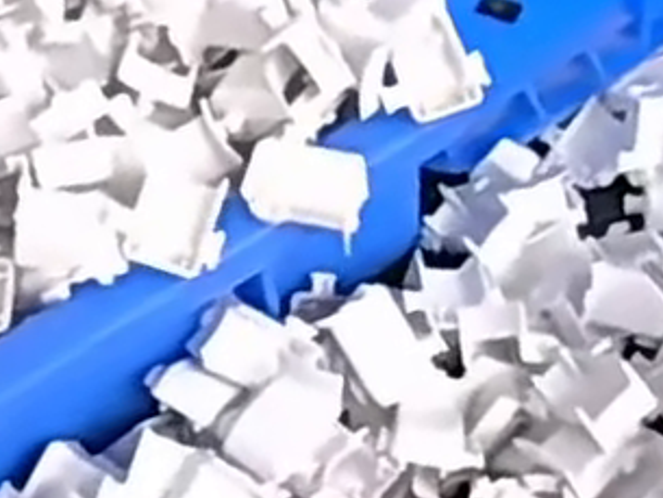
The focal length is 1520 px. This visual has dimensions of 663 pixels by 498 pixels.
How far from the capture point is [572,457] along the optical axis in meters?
0.403

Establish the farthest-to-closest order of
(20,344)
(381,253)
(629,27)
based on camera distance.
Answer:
(629,27) → (381,253) → (20,344)

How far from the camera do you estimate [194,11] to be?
42.3 centimetres

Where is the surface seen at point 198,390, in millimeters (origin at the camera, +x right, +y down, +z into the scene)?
(-37, 39, 421)

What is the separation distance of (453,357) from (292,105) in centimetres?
8.6

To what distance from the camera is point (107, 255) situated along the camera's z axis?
38.9cm

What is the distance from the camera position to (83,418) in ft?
1.386

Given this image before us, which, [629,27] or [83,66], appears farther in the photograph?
[629,27]

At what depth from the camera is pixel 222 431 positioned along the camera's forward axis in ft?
1.359

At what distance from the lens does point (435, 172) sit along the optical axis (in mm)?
497

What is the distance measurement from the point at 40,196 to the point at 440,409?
0.128 m

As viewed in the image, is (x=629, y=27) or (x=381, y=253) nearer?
(x=381, y=253)

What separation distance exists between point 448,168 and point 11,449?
17.2 centimetres

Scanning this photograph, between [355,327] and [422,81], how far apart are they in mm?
73

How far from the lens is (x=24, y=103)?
0.414 metres

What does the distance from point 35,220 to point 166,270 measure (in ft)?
0.114

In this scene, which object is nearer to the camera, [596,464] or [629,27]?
[596,464]

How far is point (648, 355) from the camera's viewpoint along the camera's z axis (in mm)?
452

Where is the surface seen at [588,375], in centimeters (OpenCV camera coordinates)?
(7.2, 3.5, 41.9)

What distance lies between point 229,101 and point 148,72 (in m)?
0.024

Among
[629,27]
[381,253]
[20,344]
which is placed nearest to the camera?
[20,344]

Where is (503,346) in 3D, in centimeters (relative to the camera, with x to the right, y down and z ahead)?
(4.9, 2.8, 43.3)

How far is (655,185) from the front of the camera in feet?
1.633
